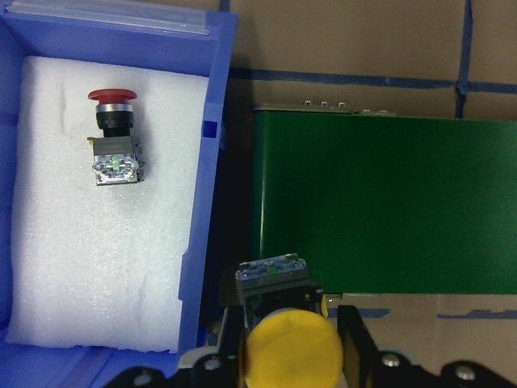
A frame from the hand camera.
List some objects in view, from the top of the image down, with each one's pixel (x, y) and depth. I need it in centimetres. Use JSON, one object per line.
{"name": "blue plastic bin", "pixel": [21, 35], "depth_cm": 30.9}
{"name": "green conveyor belt", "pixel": [370, 204], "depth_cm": 31.2}
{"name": "white foam sheet", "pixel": [92, 265], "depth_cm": 33.9}

